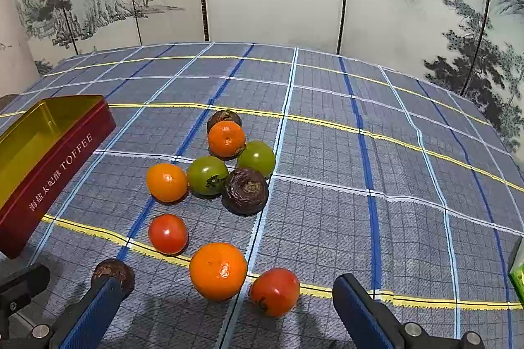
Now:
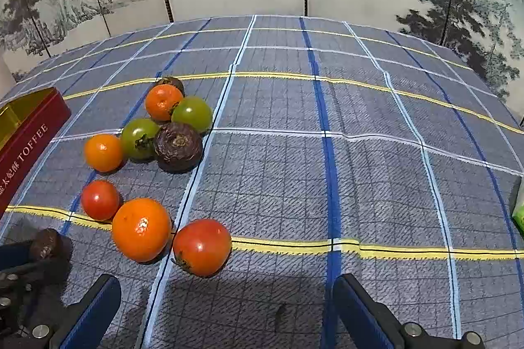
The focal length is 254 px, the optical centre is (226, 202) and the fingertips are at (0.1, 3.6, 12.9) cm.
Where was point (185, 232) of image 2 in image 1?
[265, 279]
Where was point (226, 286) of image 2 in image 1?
[290, 325]
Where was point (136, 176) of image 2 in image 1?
[200, 212]
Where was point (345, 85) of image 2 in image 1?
[385, 142]
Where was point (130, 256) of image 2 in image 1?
[208, 295]
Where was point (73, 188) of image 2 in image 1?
[129, 212]
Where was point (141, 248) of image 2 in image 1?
[220, 289]
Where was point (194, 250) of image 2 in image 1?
[272, 295]
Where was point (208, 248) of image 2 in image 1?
[284, 294]
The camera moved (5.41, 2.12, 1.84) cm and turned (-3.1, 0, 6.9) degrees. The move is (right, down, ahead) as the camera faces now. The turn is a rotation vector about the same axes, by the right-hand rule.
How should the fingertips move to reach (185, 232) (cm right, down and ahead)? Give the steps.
Same point in image 1: (265, 279)
Lens distortion: small
Corrected for the turn = (265, 279) rotated by (3.1, 0, -6.9) degrees = (272, 259)
Disparity in x = 272 - 185 = 87 px
Pixels from centre = 272 - 226 = 46 px
Depth = (focal length * move right - pixels from centre * move ahead) / disparity = (254 * 5.41 - 46 * 1.84) / 87 = (1374.14 - 84.64) / 87 = 1289.5 / 87 = 14.8 cm
Right of the camera = (x - centre x) * depth / focal length = (185 - 226) * 14.8 / 254 = -2.4 cm
Down from the camera = (y - centre y) * depth / focal length = (232 - 202) * 14.8 / 254 = 1.7 cm
Offset = (right, down, depth) - fingertips = (-2.4, 1.7, 14.8) - (0.1, 3.6, 12.9) = (-2.5, -1.9, 1.9) cm
Would the fingertips close on that exact spot? no
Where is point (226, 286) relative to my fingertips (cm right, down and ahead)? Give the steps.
Same point in image 1: (290, 325)
Lens distortion: too large to triangulate
Depth by eye ≈ 14.5 cm
Right of the camera ≈ 0.0 cm
Down from the camera ≈ 5.0 cm
Offset = (right, down, depth) - fingertips = (0.0, 5.0, 14.5) - (0.1, 3.6, 12.9) = (-0.1, 1.4, 1.6) cm
Would the fingertips close on that exact spot? maybe
